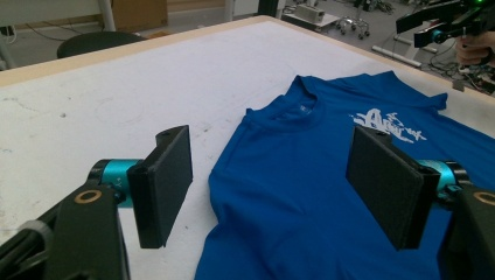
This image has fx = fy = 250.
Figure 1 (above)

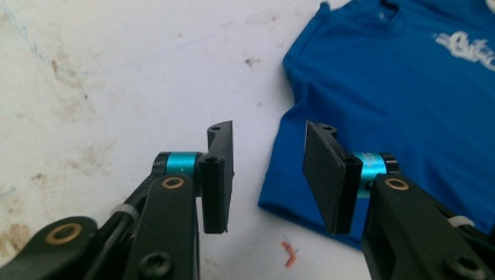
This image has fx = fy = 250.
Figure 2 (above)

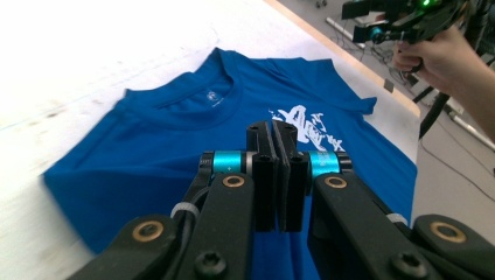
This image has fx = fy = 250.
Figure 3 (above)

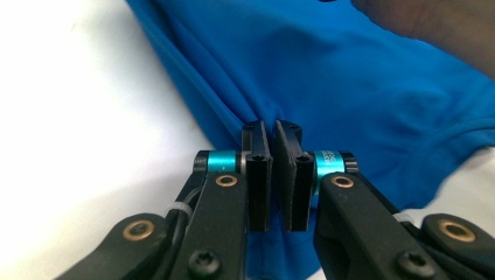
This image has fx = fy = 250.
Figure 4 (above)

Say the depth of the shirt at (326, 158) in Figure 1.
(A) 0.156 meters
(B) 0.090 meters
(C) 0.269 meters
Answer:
(C) 0.269 meters
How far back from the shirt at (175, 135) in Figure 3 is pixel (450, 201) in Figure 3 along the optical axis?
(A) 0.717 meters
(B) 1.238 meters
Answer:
(B) 1.238 meters
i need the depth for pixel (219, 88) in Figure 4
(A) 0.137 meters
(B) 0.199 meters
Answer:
(A) 0.137 meters
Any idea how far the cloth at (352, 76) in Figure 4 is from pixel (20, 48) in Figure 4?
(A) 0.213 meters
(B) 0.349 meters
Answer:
(A) 0.213 meters
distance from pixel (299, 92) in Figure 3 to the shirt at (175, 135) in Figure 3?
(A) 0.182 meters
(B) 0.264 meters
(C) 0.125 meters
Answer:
(A) 0.182 meters
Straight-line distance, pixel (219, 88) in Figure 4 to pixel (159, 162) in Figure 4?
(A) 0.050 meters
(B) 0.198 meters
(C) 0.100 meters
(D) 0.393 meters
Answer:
(A) 0.050 meters
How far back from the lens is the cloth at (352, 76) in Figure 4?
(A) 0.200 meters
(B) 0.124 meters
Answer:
(A) 0.200 meters
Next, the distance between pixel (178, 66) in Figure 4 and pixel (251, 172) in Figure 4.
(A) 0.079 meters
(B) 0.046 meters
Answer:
(A) 0.079 meters
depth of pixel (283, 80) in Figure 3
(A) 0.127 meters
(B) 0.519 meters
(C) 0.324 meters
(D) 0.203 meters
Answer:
(C) 0.324 meters
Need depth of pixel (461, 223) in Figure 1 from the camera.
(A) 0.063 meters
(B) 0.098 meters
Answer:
(A) 0.063 meters
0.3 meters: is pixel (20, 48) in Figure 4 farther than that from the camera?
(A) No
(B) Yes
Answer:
(A) No
